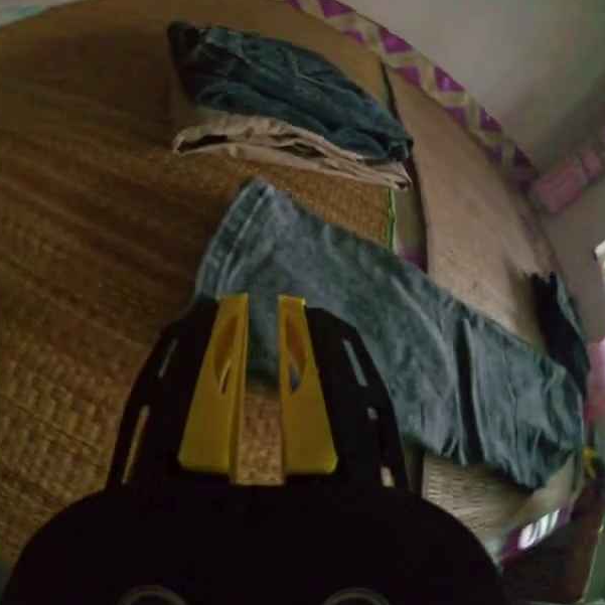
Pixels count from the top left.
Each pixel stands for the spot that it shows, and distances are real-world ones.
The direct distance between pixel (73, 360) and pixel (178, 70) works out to 17.0 inches.
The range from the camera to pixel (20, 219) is 7.8 inches.
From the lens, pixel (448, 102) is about 64.0 inches away.
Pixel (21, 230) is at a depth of 7.7 inches.
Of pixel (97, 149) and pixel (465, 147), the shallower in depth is pixel (97, 149).
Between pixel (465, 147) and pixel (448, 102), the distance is 26.9 inches.
